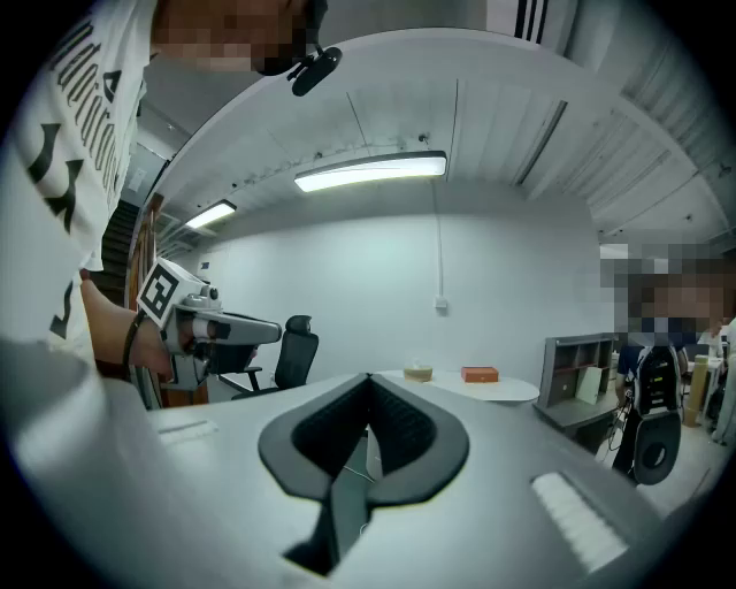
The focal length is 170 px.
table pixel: x=478, y=388
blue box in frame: No.
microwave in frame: No.
